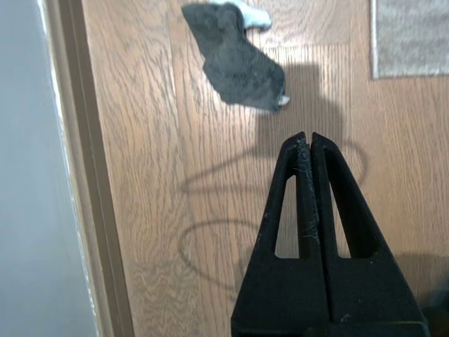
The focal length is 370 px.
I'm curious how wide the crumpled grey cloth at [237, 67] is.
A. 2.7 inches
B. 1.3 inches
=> A
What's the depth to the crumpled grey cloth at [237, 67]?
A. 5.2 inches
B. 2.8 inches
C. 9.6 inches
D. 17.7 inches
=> D
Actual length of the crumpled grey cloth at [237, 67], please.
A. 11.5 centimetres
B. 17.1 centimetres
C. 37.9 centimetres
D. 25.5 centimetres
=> B
